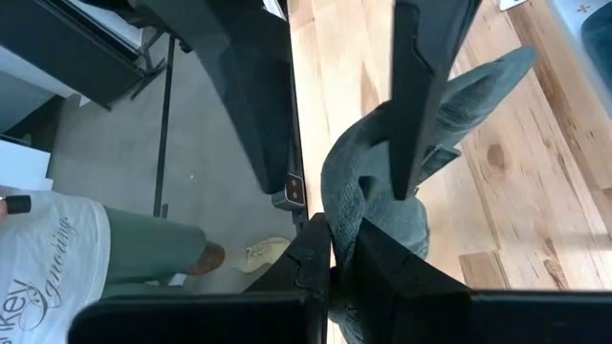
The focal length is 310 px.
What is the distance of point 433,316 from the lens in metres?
0.044

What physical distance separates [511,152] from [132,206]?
7.802 ft

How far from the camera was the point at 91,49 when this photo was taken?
90.76 inches

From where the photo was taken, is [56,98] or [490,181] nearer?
[490,181]

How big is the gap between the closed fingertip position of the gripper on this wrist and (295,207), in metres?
0.332

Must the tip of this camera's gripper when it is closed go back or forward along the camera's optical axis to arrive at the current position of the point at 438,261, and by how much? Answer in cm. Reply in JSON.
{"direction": "forward", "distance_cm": 24.1}

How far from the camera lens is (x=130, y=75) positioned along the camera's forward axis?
2.556 m

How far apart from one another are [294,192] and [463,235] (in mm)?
217

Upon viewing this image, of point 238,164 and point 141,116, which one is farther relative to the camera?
point 141,116

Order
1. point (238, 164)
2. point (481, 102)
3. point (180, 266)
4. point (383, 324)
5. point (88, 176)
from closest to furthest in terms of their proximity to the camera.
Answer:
1. point (383, 324)
2. point (481, 102)
3. point (180, 266)
4. point (238, 164)
5. point (88, 176)

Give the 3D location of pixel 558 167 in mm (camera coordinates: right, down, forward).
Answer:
(257, -5, 319)

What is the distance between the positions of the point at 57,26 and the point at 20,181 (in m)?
1.546

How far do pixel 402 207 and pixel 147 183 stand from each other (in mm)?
2373

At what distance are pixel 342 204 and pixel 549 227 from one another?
12.43 inches

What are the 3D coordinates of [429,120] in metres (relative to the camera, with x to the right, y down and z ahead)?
(0.033, -0.014, 0.087)

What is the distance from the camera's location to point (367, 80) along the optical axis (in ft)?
1.525

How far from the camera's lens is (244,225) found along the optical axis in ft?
5.331

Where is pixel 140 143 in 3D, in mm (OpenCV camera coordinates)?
(-1314, -218, 2357)

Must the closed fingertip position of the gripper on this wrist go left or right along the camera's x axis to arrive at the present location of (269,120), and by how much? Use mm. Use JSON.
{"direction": "left", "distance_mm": 27}

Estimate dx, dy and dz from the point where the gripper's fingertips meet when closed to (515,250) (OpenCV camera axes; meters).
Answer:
(0.200, 0.063, 0.209)

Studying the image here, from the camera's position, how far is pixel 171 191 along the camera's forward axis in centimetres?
200.3

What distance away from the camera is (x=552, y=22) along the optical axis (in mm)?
361

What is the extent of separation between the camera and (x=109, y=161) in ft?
8.273

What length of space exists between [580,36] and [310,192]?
1.099 feet

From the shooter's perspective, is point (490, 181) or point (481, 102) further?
point (490, 181)

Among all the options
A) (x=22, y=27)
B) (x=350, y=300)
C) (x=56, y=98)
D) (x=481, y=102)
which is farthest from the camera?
(x=56, y=98)

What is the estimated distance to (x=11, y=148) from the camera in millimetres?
2854
